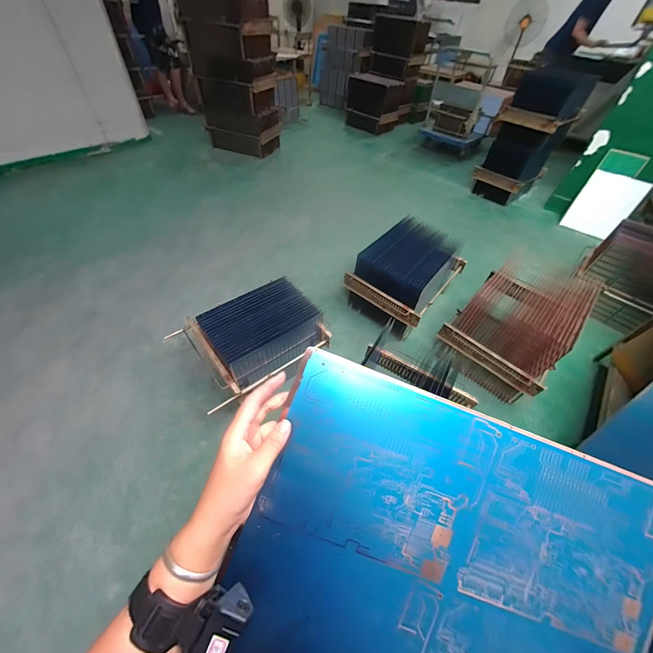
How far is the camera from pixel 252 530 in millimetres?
321

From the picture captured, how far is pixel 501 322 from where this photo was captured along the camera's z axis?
1006 mm

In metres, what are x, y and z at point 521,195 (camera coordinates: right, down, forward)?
(1.571, -1.059, 2.259)

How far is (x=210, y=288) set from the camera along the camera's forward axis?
145.8 centimetres

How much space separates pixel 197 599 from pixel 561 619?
41.3cm

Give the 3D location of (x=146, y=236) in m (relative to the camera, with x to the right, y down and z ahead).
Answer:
(-1.070, -0.533, 1.667)

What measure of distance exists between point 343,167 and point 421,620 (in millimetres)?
2749

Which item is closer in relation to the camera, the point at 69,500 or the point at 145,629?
the point at 145,629

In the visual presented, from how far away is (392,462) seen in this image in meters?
0.329

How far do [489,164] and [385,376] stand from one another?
2.444 metres

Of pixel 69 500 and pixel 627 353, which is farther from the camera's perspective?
pixel 627 353

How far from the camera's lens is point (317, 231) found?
6.175ft

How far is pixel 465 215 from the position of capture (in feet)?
6.499

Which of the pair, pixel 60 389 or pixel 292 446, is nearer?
pixel 292 446

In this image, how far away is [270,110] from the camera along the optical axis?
2.244m

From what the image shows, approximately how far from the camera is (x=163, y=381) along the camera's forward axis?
1091mm

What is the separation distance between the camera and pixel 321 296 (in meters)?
1.316

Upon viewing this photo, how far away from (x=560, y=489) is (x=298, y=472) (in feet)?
1.036

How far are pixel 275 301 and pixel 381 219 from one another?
4.548ft

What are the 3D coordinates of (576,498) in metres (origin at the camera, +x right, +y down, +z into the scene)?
(0.304, 0.209, 0.340)

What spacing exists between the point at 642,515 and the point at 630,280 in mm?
1456

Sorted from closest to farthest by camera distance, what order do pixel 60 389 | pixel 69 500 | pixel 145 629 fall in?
pixel 145 629 < pixel 69 500 < pixel 60 389

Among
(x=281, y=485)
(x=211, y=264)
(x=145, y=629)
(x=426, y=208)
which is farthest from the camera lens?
(x=426, y=208)
